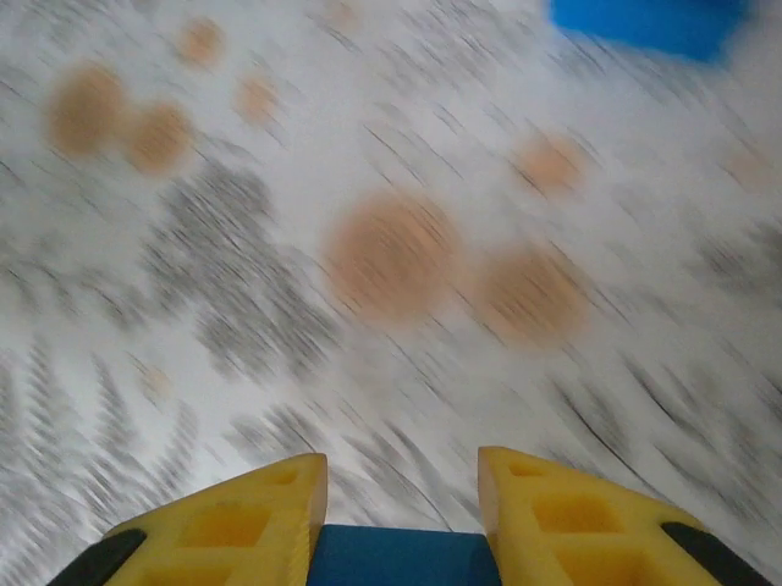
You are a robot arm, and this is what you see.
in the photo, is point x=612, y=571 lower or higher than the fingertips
Lower.
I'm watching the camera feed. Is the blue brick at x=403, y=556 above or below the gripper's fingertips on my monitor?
Below.
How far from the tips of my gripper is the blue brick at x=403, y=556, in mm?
About 18 mm.
